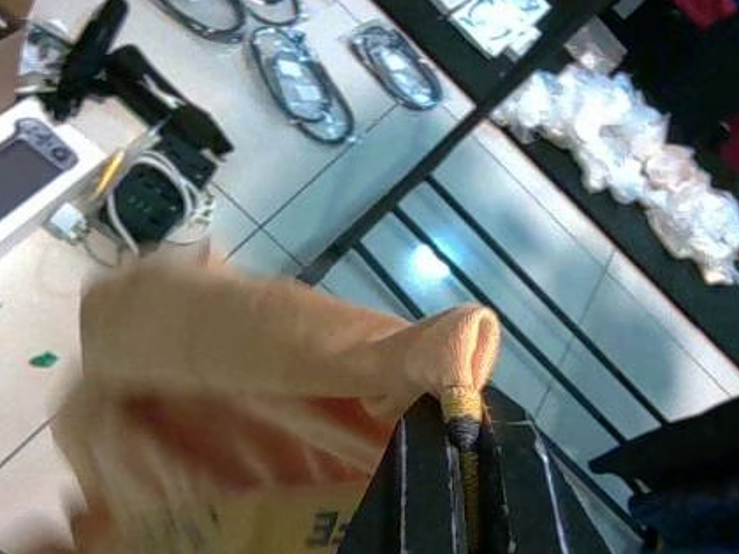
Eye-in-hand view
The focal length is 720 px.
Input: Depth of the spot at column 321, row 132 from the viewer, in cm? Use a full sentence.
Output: In camera coordinates, the spot at column 321, row 132 has a depth of 116.8 centimeters.
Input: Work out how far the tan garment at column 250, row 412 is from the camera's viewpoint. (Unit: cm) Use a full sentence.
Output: The depth of the tan garment at column 250, row 412 is 15.2 centimeters.
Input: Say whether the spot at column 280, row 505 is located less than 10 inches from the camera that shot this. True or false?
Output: True.
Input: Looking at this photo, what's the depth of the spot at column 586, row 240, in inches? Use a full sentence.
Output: In camera coordinates, the spot at column 586, row 240 has a depth of 53.9 inches.
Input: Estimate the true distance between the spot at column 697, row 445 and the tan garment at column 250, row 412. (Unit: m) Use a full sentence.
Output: As the crow flies, the spot at column 697, row 445 to the tan garment at column 250, row 412 is 0.875 meters.
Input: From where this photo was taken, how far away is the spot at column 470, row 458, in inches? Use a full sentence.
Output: The spot at column 470, row 458 is at a depth of 3.4 inches.
